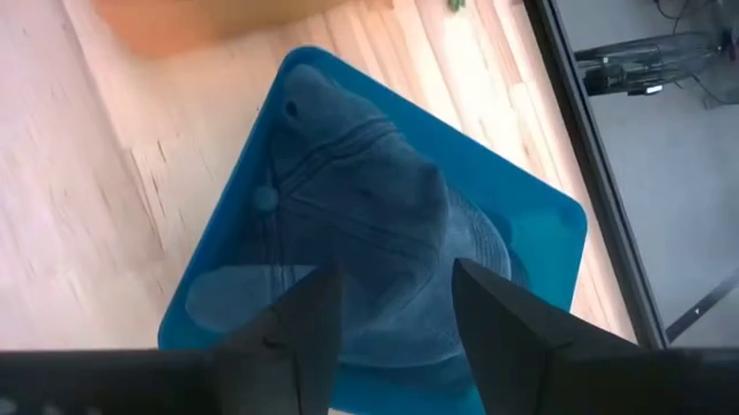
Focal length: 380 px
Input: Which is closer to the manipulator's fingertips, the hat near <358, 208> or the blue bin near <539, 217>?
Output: That would be the hat.
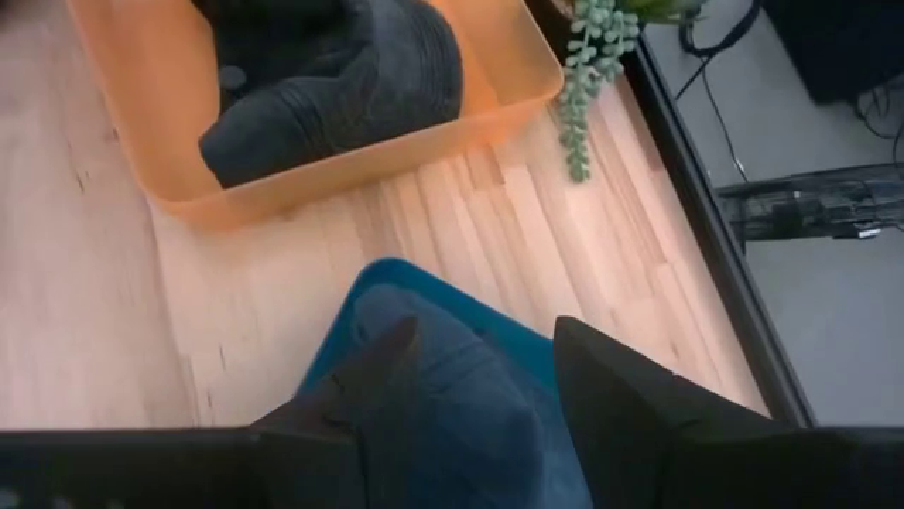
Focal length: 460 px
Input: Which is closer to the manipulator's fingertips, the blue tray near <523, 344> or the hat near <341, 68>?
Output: That would be the blue tray.
